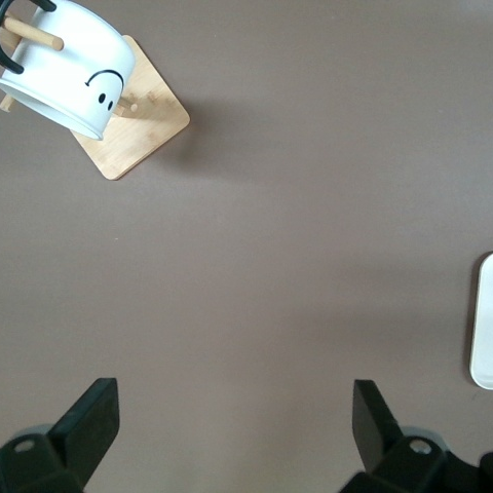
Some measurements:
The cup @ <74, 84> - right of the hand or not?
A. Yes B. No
B
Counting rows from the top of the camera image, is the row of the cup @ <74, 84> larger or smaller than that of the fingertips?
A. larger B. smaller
B
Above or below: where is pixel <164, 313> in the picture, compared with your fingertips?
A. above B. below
A
